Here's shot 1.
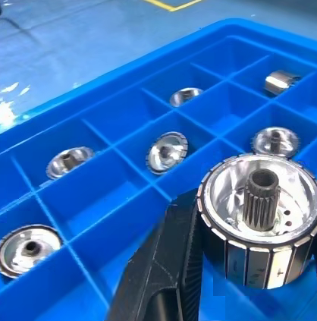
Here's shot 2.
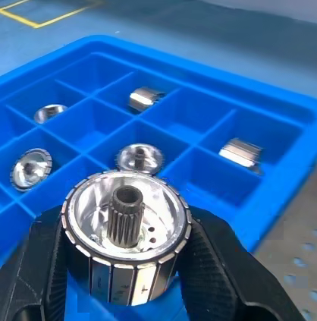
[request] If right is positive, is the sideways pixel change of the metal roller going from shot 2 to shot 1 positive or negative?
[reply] positive
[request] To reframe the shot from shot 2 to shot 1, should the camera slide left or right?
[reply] left
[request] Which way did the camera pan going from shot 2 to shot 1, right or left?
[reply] left
